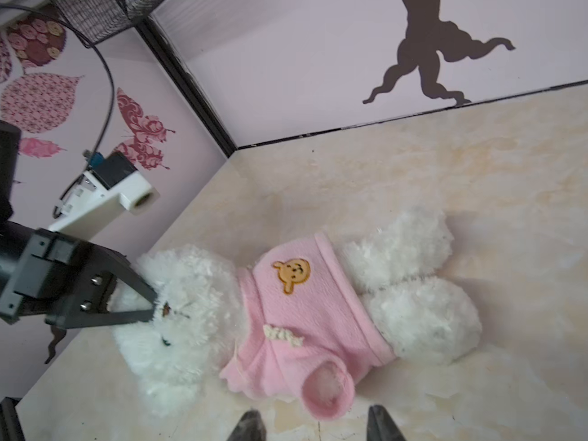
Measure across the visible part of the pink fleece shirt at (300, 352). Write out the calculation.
Real size ≈ 13.9 cm
Opposite edges: (252, 268), (337, 417)
Size in the image = √((337 - 252)² + (417 - 268)²) = 172 px
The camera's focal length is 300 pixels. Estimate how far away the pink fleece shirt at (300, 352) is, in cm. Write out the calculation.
Distance from the camera = focal length × real size / size in the image = 300 × 13.9 / 172 = 24.2 cm
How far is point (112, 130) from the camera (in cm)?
69.6
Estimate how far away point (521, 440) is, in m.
0.21
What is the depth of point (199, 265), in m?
0.27
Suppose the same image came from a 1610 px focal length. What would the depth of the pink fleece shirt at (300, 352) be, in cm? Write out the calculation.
Distance from the camera = focal length × real size / size in the image = 1610 × 13.9 / 172 = 130.1 cm
